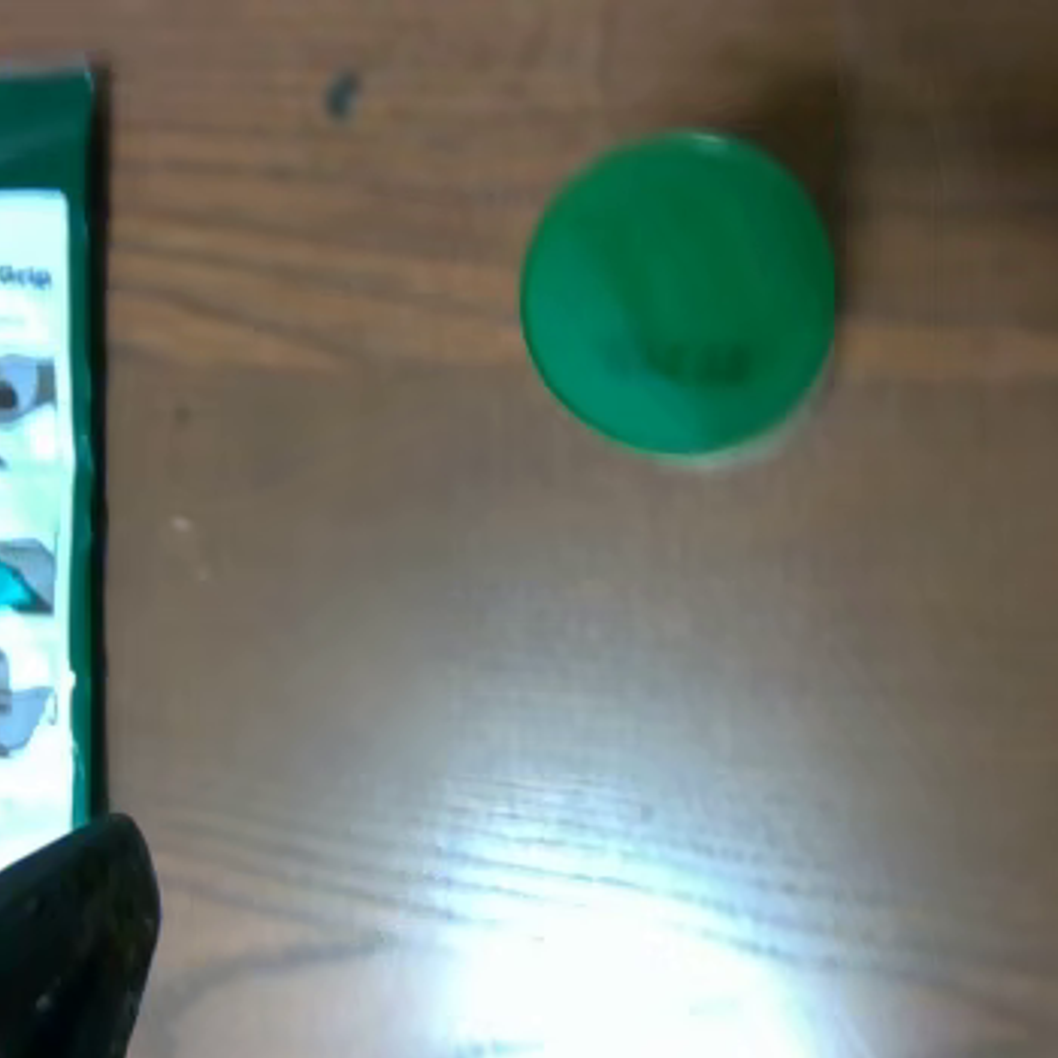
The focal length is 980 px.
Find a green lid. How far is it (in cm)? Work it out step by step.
Pixel: (678, 276)
Edge pixels: (677, 134), (677, 454)
Size in pixels = 454 − 134 = 320 px
Actual size ≈ 6.5 cm
Depth = focal length × actual size ÷ size in pixels = 980 × 6.5 ÷ 320 = 19.9 cm
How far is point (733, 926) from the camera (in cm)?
28.7
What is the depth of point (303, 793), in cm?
31.0
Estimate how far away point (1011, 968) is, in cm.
27.3
